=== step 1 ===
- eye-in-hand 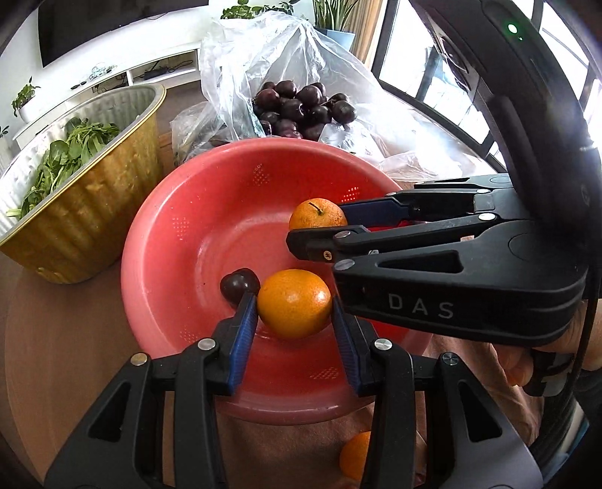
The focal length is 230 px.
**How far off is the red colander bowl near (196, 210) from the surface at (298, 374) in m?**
About 0.133 meters, straight-line.

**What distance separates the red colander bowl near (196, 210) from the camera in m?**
0.164 meters or so.

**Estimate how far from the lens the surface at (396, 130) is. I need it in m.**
Approximately 0.223 meters.

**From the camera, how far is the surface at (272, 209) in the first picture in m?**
Around 0.200 meters.

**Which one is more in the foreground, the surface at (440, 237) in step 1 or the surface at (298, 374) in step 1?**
Closer: the surface at (440, 237) in step 1

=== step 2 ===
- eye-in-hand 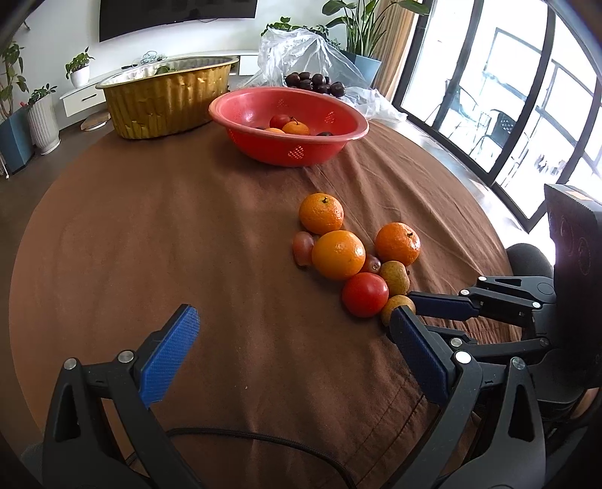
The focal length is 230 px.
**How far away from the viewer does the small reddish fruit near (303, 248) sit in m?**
It's 0.174 meters away.

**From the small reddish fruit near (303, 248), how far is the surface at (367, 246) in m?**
Roughly 0.066 meters.

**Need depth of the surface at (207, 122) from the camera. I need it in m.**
Maybe 0.311 meters.

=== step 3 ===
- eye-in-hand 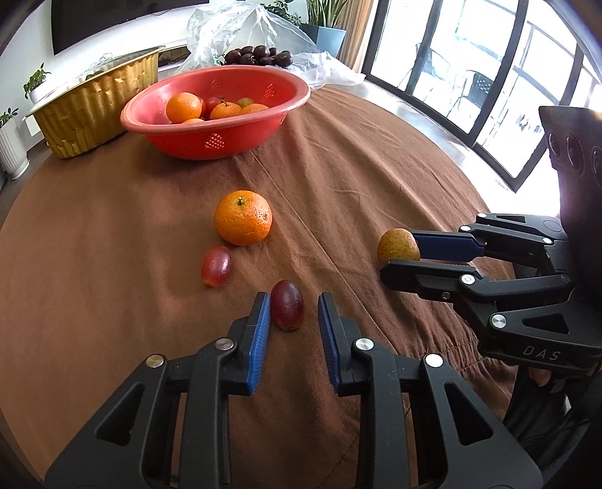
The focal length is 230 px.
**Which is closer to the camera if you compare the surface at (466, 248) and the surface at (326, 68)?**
The surface at (466, 248), it seems.

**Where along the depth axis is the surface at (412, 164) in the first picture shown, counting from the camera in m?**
The depth is 0.192 meters.

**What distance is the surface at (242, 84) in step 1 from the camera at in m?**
That's 0.176 meters.

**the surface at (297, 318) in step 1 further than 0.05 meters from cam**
Yep

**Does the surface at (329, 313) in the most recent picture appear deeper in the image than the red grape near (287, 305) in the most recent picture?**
Nope

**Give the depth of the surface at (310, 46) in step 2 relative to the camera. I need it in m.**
I'd say 0.350 meters.

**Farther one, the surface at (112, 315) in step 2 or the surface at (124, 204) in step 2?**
The surface at (124, 204) in step 2 is farther.

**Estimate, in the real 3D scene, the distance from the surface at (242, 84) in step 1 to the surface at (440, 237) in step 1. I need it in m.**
Estimated: 0.204 meters.

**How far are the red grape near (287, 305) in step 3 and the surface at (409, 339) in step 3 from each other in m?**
It's about 0.085 meters.

